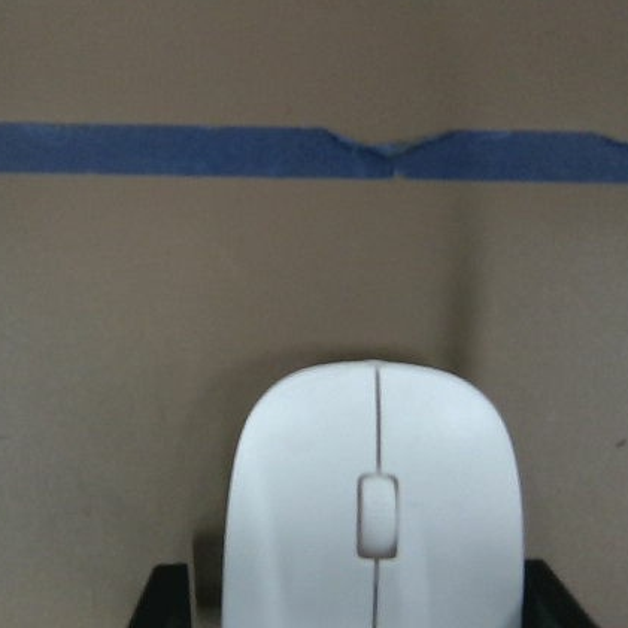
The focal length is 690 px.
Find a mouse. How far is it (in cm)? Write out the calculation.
Position in the image: (373, 551)
Endpoints: (225, 530), (521, 530)
Apparent span = 521 - 225 = 296 px
Actual span ≈ 5.7 cm
Depth = focal length * actual span / apparent span = 690 * 5.7 / 296 = 13.3 cm
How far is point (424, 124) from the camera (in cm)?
14.2
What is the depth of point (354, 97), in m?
0.14
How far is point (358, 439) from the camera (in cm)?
13.4
